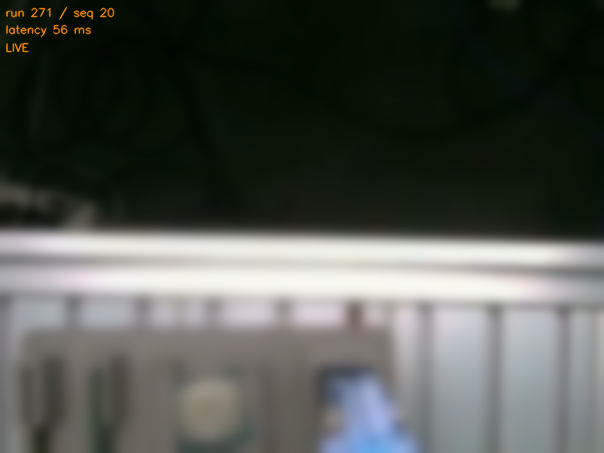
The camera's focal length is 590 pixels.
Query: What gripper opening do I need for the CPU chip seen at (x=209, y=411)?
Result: 3.5 cm.
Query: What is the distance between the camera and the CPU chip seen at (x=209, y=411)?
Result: 31.3 cm.
